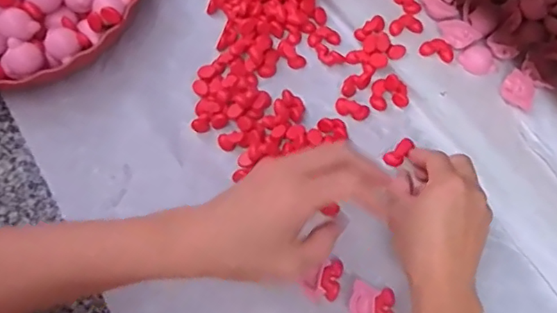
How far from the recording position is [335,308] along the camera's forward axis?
0.424 meters

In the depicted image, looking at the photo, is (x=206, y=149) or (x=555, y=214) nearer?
(x=555, y=214)

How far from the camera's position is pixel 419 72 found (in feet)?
1.587

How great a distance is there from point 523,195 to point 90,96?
1.290ft

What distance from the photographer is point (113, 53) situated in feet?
1.711

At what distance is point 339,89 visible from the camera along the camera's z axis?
493 mm

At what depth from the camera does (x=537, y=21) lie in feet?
1.579

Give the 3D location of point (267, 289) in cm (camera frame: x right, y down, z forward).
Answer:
(-0.8, 10.5, 43.7)

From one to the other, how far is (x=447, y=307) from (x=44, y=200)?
0.338m

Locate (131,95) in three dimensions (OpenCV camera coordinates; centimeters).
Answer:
(-13.2, -5.6, 49.6)

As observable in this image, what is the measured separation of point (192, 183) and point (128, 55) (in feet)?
0.466

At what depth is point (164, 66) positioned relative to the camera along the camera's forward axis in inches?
19.86

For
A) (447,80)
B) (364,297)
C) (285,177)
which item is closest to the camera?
(285,177)

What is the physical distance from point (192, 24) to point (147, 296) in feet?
0.833

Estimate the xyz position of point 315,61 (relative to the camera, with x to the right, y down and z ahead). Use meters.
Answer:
(0.036, -0.092, 0.514)

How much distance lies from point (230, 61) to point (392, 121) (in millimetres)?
161

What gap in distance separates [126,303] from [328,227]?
18.0cm

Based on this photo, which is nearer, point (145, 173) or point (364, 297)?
point (364, 297)

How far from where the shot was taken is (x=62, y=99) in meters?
0.510

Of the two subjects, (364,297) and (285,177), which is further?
(364,297)

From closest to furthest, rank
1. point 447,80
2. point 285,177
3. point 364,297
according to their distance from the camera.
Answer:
point 285,177, point 364,297, point 447,80

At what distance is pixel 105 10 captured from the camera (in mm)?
478

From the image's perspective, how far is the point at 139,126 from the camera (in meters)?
0.486
